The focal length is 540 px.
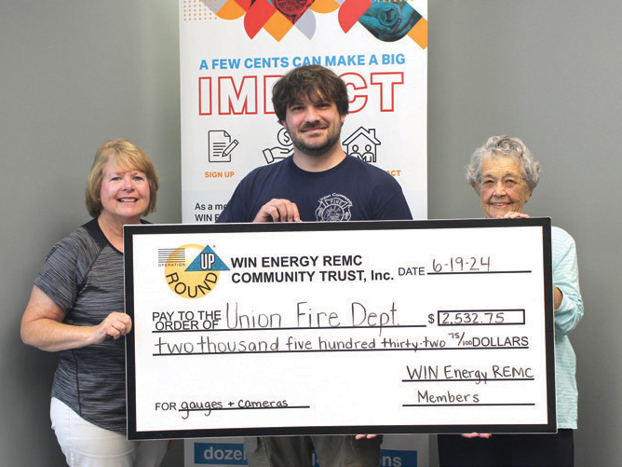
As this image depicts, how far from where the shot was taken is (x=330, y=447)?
1.92m

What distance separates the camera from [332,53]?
8.59 ft

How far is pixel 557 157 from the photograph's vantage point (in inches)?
106

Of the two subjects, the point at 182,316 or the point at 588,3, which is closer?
the point at 182,316

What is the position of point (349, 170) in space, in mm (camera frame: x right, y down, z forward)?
(139, -229, 1959)

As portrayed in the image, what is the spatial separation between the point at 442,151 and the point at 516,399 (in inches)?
59.8

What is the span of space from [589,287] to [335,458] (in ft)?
5.07

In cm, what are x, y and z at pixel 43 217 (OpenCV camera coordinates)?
(-108, -6, 217)

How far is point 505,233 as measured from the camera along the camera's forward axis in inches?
66.3

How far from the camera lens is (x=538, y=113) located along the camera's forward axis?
272 cm

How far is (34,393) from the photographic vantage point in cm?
211

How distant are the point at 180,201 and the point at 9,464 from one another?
5.01 ft

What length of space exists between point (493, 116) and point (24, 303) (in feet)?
7.69

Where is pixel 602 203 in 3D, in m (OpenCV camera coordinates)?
(1.39, -0.14, 2.60)

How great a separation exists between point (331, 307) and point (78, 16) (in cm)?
179

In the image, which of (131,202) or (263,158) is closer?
(131,202)

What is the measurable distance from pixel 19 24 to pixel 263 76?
41.8 inches

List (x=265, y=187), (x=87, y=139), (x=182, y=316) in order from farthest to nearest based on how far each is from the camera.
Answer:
(x=87, y=139) → (x=265, y=187) → (x=182, y=316)

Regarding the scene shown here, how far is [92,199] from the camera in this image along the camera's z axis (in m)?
1.89

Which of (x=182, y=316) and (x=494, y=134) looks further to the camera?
(x=494, y=134)

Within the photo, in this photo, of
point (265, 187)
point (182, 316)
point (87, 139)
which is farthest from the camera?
point (87, 139)

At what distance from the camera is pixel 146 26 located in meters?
2.90

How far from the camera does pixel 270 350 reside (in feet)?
5.57
